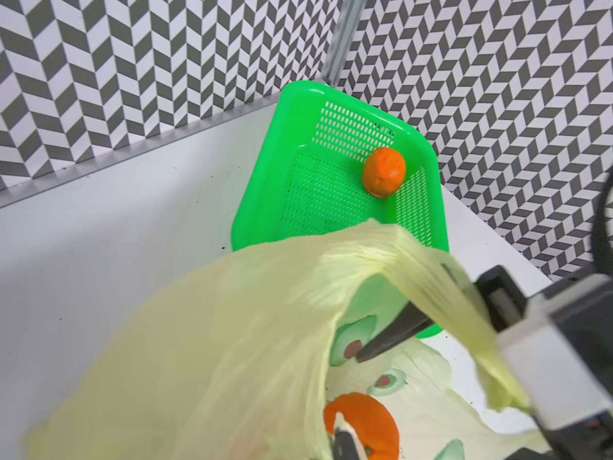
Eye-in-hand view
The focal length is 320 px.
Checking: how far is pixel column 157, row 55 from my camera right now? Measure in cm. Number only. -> 42.7
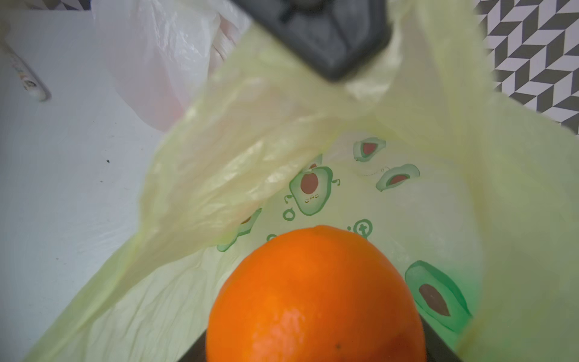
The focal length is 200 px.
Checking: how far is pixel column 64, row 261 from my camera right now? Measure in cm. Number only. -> 22.6
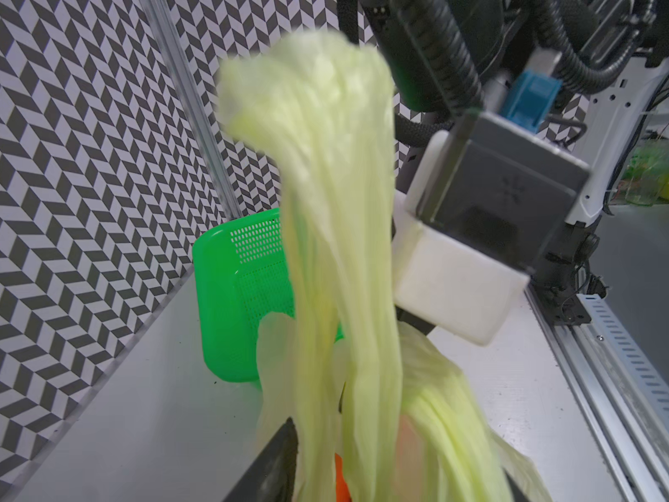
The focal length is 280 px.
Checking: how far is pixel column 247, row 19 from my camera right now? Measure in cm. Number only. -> 60.5
